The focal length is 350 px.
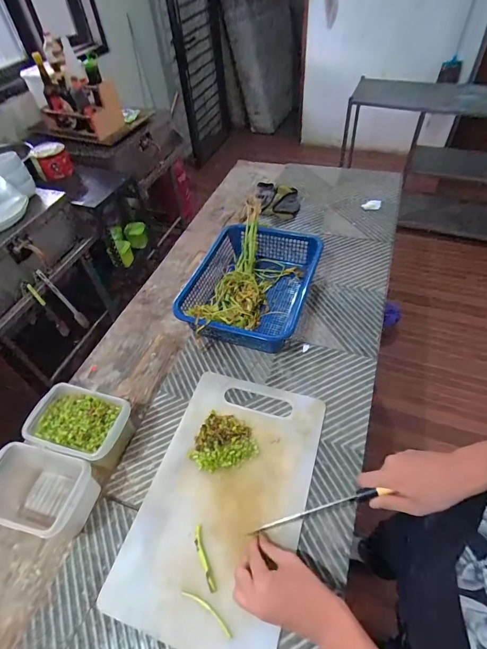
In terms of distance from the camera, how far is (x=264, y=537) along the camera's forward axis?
516 millimetres

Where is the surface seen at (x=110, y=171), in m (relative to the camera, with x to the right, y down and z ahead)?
(-0.635, -0.731, 1.675)

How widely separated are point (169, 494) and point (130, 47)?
7.521 ft

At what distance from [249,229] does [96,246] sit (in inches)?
36.95

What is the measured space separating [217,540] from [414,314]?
1.864m

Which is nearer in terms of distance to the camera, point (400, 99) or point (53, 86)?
point (53, 86)

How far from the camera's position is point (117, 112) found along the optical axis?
1.529m

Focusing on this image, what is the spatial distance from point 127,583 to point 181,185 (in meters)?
2.175

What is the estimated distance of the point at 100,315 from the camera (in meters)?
1.772

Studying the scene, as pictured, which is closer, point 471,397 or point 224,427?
point 224,427

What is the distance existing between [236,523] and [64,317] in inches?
44.11

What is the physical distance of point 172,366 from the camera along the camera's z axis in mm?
732

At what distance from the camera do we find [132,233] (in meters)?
1.714

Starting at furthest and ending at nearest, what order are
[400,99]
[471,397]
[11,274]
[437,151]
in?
1. [437,151]
2. [400,99]
3. [471,397]
4. [11,274]

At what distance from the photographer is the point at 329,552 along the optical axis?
1.670ft

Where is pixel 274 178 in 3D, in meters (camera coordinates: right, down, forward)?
(0.099, -0.465, 1.120)

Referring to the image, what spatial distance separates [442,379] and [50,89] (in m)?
2.230

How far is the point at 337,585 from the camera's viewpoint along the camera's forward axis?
1.581 ft

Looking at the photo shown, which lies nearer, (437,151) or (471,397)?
(471,397)

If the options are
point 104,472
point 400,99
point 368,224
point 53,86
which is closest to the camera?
point 104,472

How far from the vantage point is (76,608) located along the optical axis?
1.596 ft

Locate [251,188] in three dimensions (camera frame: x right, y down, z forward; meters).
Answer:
(0.025, -0.434, 1.118)

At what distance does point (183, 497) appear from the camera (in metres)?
0.564
